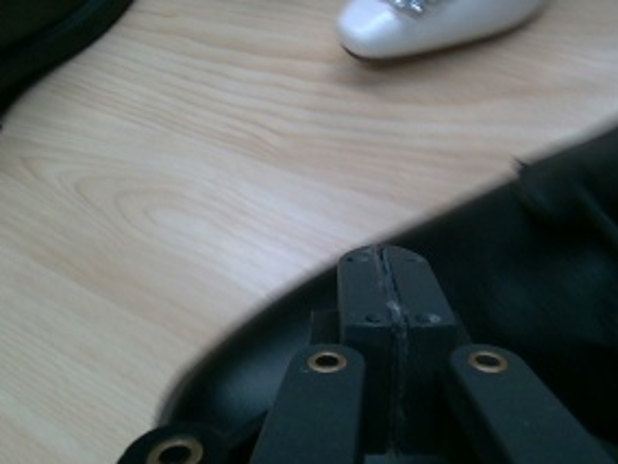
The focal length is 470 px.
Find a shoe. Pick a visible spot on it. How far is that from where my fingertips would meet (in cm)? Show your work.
Where the fingertips would meet: pixel (378, 288), depth: about 11.2 cm
Shoe: pixel (388, 27), depth: about 22.6 cm
Ahead = object depth - fingertip depth = 22.6 - 11.2 = 11.4 cm
Right of the fingertips: about 1.4 cm
Down from the fingertips: about -11.8 cm
Straight-line distance = sqrt(ahead^2 + right^2 + down^2) = sqrt(11.4^2 + 1.4^2 + (-11.8)^2) = 16.5 cm
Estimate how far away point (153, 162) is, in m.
0.25
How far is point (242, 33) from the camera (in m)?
0.28
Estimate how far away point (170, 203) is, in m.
0.23
